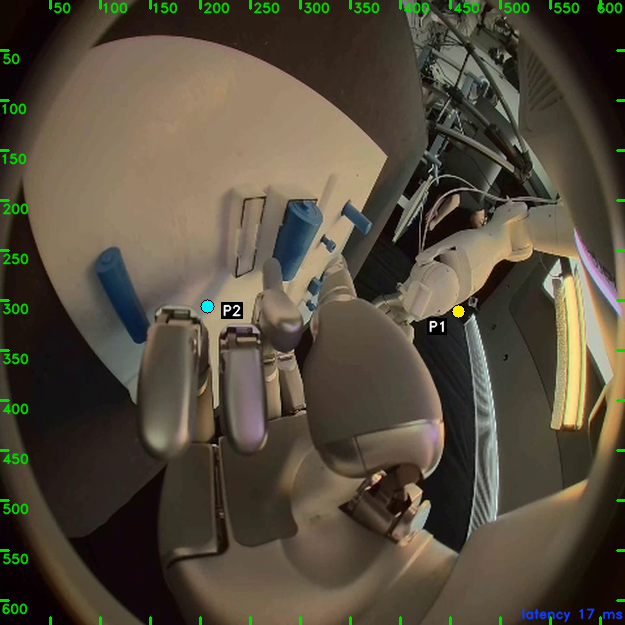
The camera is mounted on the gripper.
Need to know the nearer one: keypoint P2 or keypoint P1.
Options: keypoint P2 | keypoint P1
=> keypoint P2
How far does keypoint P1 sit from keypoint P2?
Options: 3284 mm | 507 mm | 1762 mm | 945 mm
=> 3284 mm
